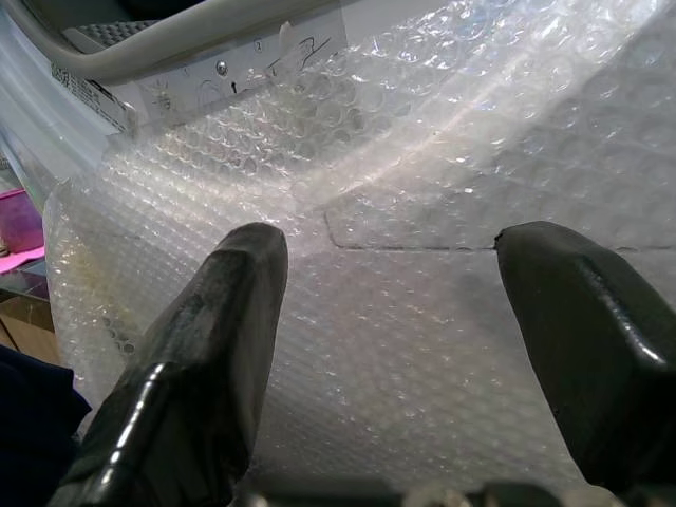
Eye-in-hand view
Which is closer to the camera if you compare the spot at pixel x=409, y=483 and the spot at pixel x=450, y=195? The nearer one is the spot at pixel x=450, y=195.
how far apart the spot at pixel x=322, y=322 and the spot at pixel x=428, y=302 About 2.0 inches apart.
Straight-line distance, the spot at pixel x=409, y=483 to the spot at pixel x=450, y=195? Around 5.9 inches, point to point.
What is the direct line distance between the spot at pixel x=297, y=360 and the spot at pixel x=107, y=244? Best guess: 5.7 inches.
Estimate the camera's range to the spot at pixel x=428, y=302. Roughly 5.9 inches.
